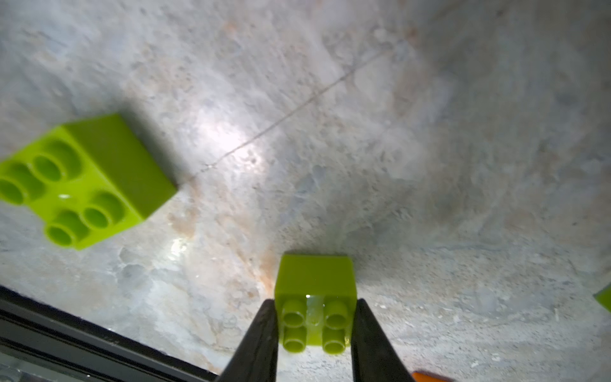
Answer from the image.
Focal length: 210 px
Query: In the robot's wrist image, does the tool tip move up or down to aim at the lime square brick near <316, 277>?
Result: Up.
